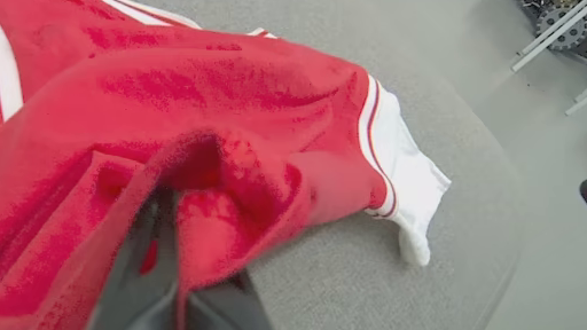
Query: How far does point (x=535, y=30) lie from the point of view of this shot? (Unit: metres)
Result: Roughly 3.275 m from the viewpoint.
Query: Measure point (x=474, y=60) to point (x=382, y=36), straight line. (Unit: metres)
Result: About 2.026 m.
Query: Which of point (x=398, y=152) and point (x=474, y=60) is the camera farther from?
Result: Point (x=474, y=60) is more distant.
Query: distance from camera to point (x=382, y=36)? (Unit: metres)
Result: Its depth is about 0.620 m.
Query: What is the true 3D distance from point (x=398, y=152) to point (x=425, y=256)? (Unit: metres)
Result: roughly 0.074 m
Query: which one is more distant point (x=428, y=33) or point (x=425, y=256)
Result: The farther one is point (x=428, y=33).
